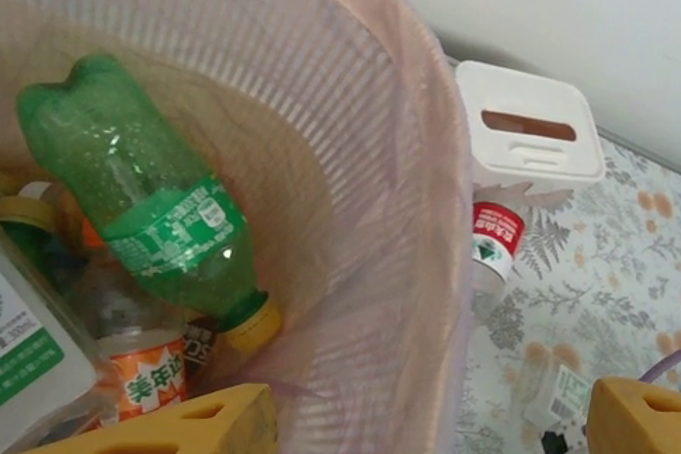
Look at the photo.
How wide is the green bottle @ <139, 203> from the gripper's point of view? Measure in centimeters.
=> Somewhere near 5.7 cm.
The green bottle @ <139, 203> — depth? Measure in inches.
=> It's roughly 9.7 in from the lens.
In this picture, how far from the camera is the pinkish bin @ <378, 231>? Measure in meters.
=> Looks like 0.230 m.
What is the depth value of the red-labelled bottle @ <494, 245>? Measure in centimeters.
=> 51.6 cm.
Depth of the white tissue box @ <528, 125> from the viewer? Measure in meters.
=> Depth: 0.578 m.
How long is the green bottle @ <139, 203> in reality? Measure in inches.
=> I make the green bottle @ <139, 203> about 5.3 in.
